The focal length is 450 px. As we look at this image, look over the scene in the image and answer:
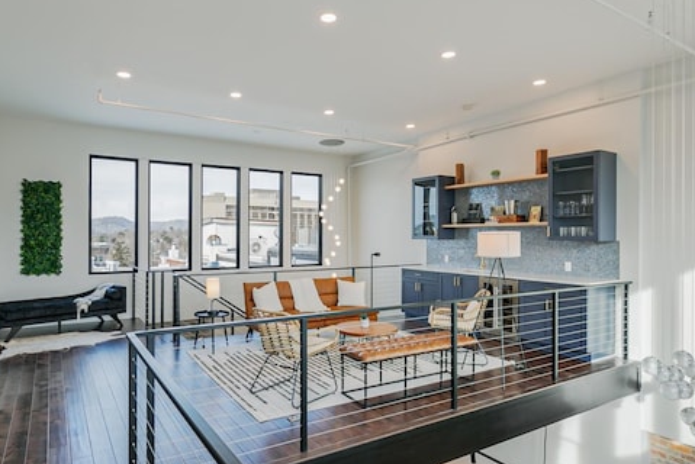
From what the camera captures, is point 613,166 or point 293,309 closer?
point 613,166

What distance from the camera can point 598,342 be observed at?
17.0ft

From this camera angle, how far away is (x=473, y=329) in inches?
183

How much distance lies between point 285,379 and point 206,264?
4.58 meters

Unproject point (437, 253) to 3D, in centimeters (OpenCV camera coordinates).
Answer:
(150, 36, 775)

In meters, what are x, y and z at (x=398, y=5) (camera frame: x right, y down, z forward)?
(0.39, -1.81, 3.68)

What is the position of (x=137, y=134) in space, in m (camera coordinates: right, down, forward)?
(-3.71, -1.72, 7.64)

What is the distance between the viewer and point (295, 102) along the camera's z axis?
6.10 meters

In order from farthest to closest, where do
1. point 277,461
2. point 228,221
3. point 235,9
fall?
point 228,221, point 235,9, point 277,461

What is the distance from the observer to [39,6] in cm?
347

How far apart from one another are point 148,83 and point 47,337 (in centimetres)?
401

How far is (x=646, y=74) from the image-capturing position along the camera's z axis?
17.1 feet

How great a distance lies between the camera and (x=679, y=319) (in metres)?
4.82

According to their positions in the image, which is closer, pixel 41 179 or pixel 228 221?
pixel 41 179

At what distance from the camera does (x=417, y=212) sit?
7806mm

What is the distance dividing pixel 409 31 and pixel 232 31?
5.22ft

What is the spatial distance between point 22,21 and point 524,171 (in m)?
5.99

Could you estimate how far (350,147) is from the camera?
9.14m

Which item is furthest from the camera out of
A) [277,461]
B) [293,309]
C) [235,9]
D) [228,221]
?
[228,221]

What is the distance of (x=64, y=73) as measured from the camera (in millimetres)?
4864

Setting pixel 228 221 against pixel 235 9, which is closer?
pixel 235 9

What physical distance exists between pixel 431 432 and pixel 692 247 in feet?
11.0

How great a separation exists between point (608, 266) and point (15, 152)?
8.44 m
